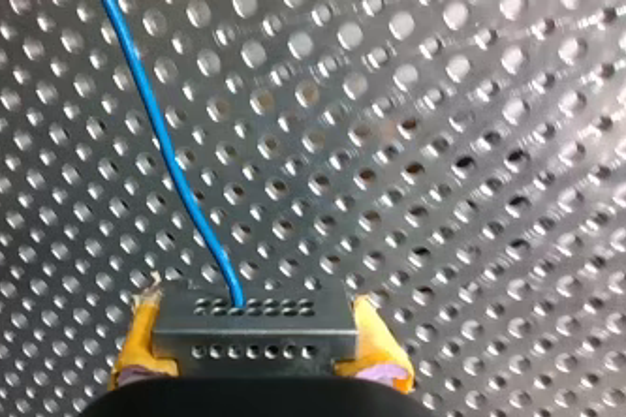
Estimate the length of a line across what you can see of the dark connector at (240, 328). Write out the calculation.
Real span ~ 4.0 cm
Edge pixels: (153, 328), (354, 328)
Span in the image = 354 - 153 = 201 px
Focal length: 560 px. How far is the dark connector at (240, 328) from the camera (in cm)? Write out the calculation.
Depth = focal length * real span / span in the image = 560 * 4.0 / 201 = 11.1 cm
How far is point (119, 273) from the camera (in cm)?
29.5
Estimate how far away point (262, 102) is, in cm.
24.5
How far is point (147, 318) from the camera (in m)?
0.126
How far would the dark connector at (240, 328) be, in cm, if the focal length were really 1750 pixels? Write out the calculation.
Depth = focal length * real span / span in the image = 1750 * 4.0 / 201 = 34.8 cm
